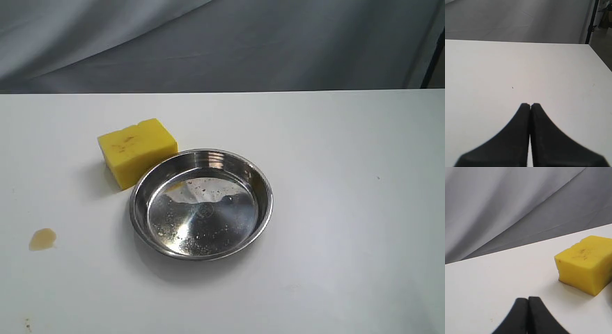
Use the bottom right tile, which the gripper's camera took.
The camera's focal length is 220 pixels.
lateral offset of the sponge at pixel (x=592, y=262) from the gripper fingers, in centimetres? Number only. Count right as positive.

11.7

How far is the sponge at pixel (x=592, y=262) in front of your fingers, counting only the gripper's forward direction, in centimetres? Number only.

26.9

